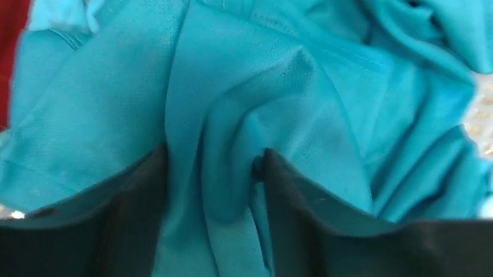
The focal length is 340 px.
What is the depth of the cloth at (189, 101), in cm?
18.1
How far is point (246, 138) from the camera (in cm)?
13.1
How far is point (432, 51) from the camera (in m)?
0.188
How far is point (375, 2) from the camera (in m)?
0.176
